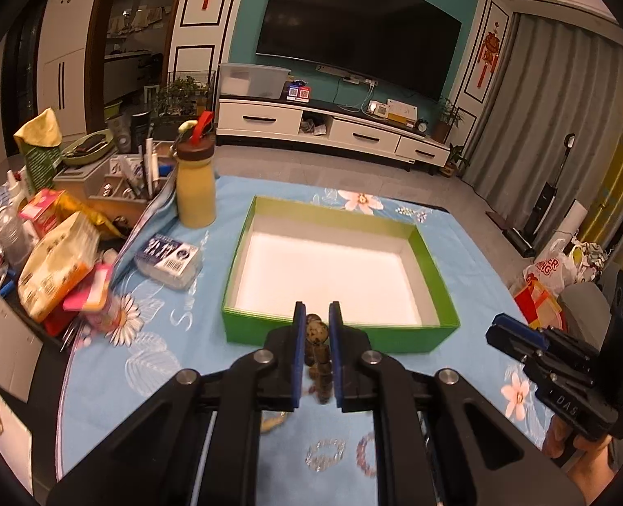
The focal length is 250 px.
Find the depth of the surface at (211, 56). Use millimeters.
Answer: 1354
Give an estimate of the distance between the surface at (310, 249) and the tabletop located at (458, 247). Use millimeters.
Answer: 371
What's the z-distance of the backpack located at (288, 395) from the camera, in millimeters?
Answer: No backpack visible
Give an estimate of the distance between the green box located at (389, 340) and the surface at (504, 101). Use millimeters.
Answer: 2887
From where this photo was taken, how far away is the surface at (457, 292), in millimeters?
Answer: 412
